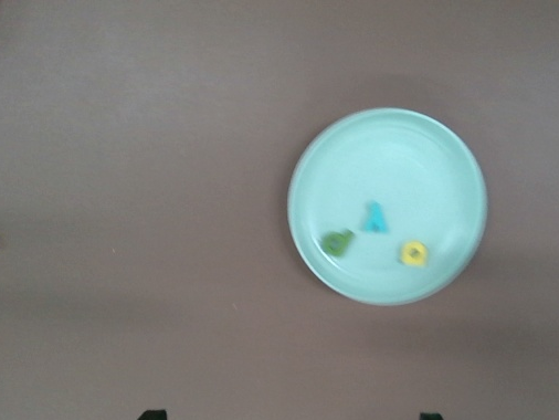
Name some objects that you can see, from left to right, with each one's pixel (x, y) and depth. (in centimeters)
1. light blue plate: [375, 181], 44.6 cm
2. blue letter A: [376, 222], 45.4 cm
3. yellow letter: [414, 253], 46.2 cm

